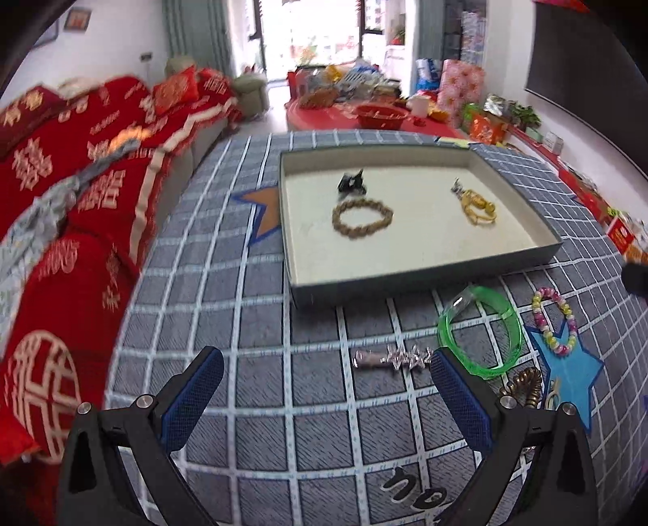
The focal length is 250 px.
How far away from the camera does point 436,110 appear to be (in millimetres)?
814

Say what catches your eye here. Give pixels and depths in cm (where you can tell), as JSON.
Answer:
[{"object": "silver hairpin", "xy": [393, 357], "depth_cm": 15.8}, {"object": "pastel bead bracelet", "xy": [555, 328]}, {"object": "green bangle", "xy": [479, 338]}, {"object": "black hair clip", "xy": [351, 183], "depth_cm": 25.8}, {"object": "tan braided bracelet", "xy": [362, 218]}, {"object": "shallow cream-lined tray", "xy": [425, 278], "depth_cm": 17.1}]

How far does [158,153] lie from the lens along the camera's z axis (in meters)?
0.783

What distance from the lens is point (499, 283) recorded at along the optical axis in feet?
0.630

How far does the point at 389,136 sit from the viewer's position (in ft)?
1.308

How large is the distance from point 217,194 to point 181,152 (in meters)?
0.963

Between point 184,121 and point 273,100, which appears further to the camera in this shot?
point 273,100

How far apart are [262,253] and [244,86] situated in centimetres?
231.9

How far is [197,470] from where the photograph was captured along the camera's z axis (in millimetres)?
110

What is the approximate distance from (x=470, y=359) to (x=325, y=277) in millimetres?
129

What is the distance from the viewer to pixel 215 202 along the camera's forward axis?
10.89 inches

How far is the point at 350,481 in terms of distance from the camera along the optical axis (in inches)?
4.34

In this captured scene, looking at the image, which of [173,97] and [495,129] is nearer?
[173,97]

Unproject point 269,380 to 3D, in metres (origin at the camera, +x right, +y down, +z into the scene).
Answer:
(-0.038, 0.068, 0.152)

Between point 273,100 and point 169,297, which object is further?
point 273,100

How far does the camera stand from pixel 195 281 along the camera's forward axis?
20.4 cm

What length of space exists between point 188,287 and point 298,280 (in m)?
0.102

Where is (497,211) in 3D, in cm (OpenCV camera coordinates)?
(21.7, -8.4, 25.7)
